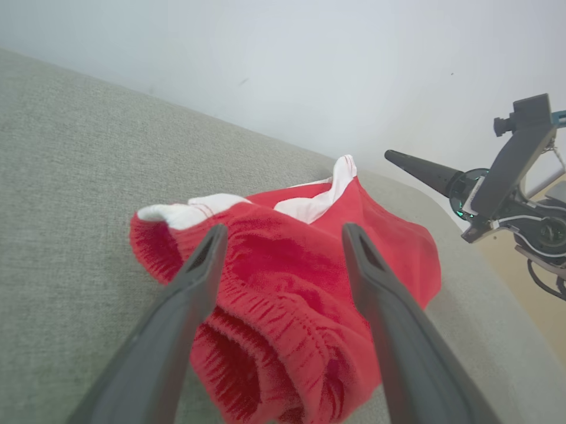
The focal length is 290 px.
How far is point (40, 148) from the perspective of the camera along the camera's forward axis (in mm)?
167

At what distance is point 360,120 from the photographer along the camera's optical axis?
0.60 m

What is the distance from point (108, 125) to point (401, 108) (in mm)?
570

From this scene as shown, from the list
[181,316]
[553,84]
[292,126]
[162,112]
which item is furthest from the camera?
[553,84]

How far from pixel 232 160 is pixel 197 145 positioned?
35 millimetres

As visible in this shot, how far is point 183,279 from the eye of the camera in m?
0.08

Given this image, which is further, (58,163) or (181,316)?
(58,163)

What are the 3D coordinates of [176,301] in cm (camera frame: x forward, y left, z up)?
(7.3, 2.8, -2.3)

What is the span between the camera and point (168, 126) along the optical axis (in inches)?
10.52

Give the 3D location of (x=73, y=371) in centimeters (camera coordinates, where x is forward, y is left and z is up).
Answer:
(10.7, 8.4, -6.4)

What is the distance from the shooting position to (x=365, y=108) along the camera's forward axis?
1.907 feet

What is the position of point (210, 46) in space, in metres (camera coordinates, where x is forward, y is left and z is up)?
(0.415, 0.105, 0.238)

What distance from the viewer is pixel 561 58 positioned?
2.125 feet

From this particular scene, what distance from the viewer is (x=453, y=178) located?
27.4 centimetres

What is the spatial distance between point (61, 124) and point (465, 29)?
0.65m

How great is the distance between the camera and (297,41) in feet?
1.47

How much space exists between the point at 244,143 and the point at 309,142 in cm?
28.9

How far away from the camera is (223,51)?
0.42 m

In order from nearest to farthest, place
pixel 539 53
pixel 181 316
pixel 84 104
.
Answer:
pixel 181 316, pixel 84 104, pixel 539 53

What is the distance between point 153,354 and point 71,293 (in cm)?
9.4

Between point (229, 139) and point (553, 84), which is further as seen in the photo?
point (553, 84)

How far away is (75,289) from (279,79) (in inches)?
17.66
